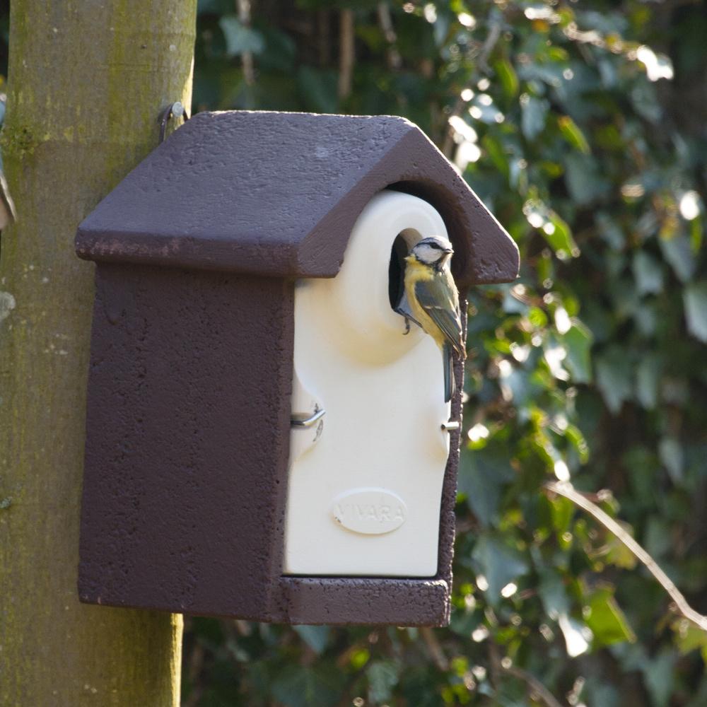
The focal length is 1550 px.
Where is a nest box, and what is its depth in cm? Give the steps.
Pixel: (273, 373)
Edges: (252, 617), (298, 115)
Apparent size = √((298 - 252)² + (617 - 115)²) = 504 px
True size ≈ 30.1 cm
Depth = focal length · true size / apparent size = 1550 · 30.1 / 504 = 92.6 cm
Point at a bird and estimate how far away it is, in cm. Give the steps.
Pixel: (435, 300)
Edges: (423, 238), (451, 398)
Apparent size = √((451 - 423)² + (398 - 238)²) = 162 px
True size ≈ 10.0 cm
Depth = focal length · true size / apparent size = 1550 · 10.0 / 162 = 95.7 cm
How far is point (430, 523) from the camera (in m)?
0.991
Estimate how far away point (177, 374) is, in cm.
92.5
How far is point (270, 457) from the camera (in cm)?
91.4
